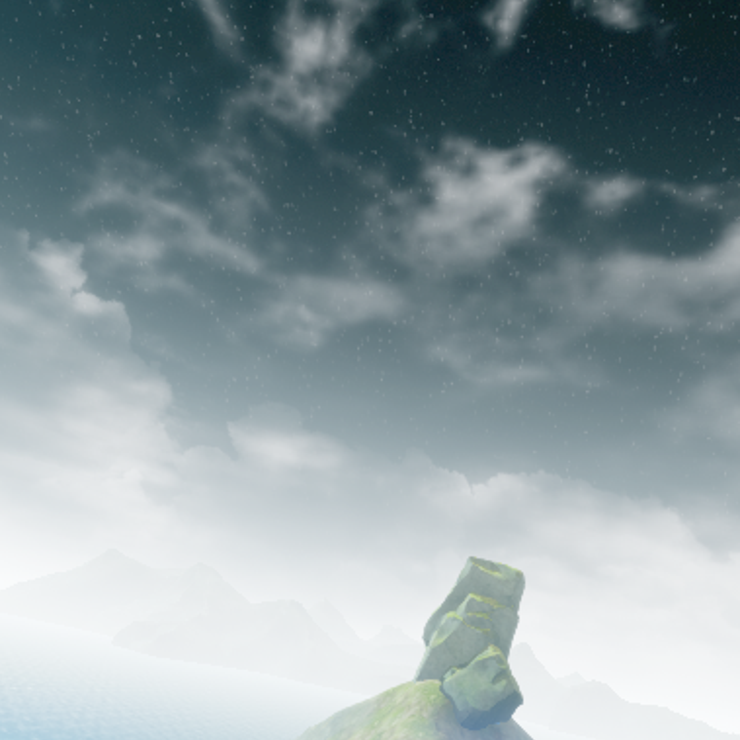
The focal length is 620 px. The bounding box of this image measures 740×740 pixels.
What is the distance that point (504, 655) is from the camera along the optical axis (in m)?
68.1

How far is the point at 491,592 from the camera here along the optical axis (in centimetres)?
7130

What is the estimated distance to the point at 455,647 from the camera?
67.1 metres

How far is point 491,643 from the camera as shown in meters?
66.9

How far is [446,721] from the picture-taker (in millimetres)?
58762
